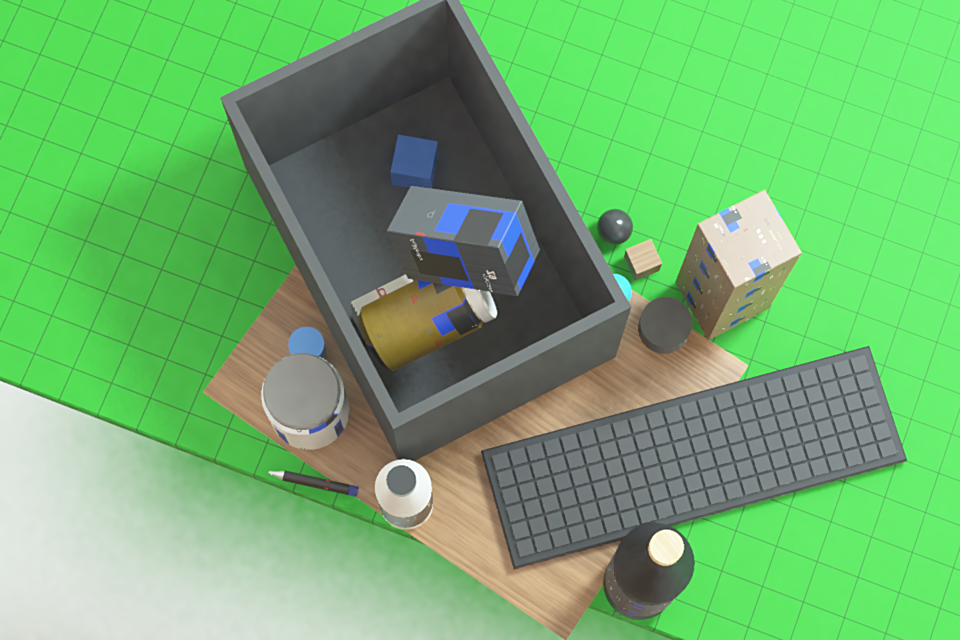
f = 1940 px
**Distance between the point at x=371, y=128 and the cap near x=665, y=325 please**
Approx. 1.3 ft.

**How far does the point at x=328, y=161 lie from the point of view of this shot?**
Approx. 7.0 ft.

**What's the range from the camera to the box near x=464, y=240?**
Approx. 6.1 ft.

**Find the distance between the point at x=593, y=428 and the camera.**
Approx. 6.8 ft.

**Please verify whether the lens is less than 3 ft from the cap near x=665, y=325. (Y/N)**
N.

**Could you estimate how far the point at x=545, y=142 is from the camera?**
Approx. 7.1 ft.

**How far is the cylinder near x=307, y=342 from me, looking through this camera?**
Approx. 6.8 ft.

